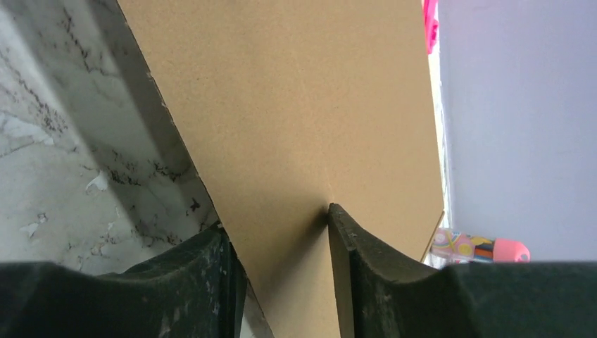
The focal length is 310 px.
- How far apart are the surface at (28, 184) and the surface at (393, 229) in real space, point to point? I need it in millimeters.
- 195 mm.
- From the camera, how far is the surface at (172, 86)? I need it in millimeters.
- 91 mm.
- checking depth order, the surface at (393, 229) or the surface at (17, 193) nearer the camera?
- The surface at (17, 193).
